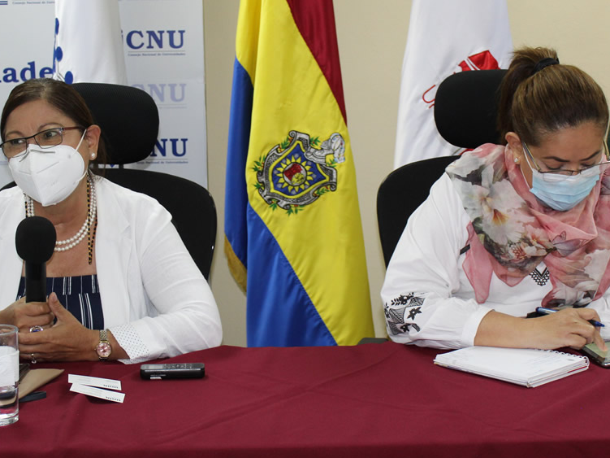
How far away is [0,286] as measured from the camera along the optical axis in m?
1.85

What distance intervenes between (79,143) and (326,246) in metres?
1.07

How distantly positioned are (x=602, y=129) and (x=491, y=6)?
1262 mm

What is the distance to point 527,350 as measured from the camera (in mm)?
1516

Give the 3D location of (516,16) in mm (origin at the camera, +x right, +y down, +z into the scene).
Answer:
(1016, -1018, 3379)

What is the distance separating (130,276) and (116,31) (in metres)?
1.35

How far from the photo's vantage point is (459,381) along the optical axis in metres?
1.36

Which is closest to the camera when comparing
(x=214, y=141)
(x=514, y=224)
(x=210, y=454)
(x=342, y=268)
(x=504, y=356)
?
(x=210, y=454)

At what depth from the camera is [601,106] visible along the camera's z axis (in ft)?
5.60

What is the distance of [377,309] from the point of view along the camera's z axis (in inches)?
139

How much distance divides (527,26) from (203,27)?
5.09 ft

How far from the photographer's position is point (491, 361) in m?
1.44

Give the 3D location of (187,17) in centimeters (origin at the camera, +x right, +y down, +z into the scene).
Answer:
(-52, -93, 305)

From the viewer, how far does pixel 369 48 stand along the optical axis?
3.41m

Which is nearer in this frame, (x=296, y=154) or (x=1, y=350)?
(x=1, y=350)

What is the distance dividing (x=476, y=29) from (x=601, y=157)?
46.9 inches

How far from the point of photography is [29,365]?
4.76 feet

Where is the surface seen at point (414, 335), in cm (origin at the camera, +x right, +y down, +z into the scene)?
(25, 24, 161)

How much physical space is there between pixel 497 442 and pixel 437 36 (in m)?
2.03

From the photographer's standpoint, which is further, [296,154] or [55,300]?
[296,154]

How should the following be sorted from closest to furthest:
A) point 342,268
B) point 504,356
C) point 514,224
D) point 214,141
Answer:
point 504,356
point 514,224
point 342,268
point 214,141

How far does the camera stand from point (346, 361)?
4.85ft

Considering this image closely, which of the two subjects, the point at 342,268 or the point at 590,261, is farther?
the point at 342,268
